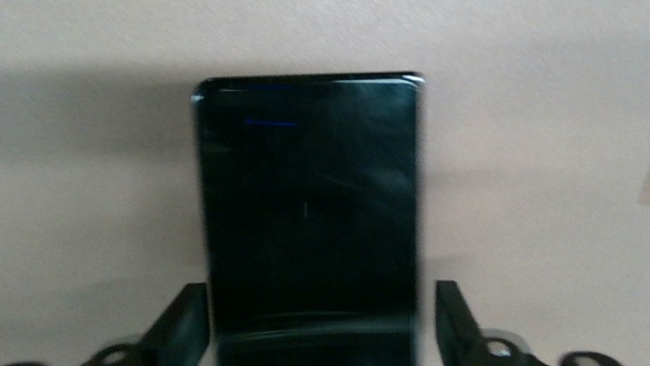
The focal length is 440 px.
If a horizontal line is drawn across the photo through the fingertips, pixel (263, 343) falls below it.
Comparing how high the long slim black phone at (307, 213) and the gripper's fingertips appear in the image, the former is higher.
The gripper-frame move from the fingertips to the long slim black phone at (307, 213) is 0.004 meters left, 0.037 meters up and 0.021 meters back.
